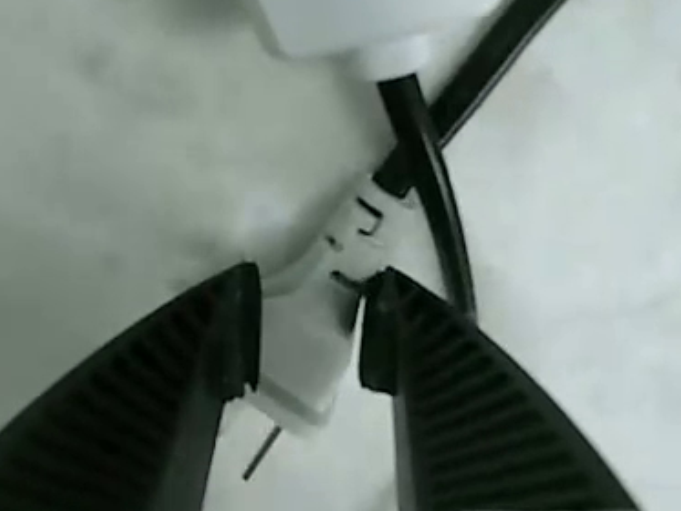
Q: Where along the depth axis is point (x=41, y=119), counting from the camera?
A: 9.7 cm
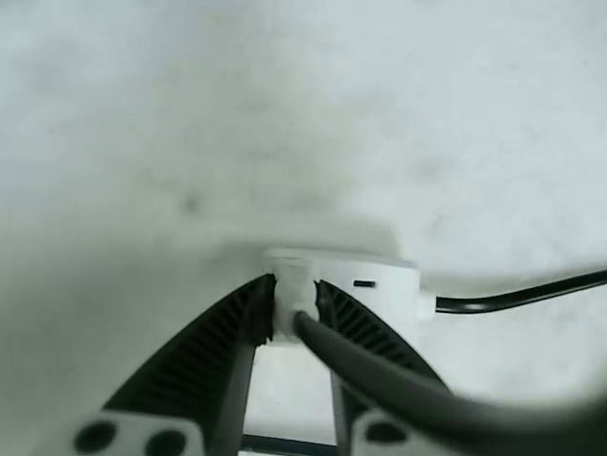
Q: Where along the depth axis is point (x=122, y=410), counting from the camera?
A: 8.4 cm
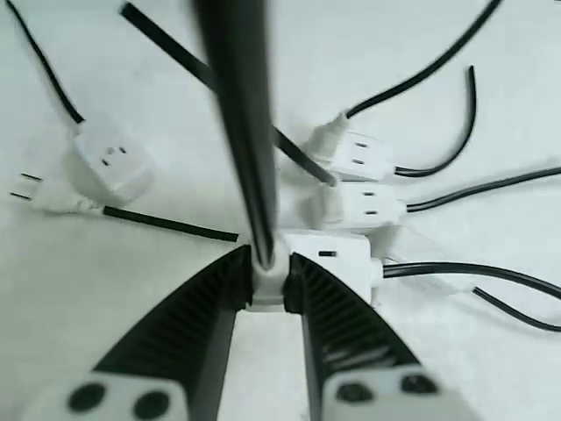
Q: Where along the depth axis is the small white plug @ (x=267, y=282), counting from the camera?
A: 12.8 cm
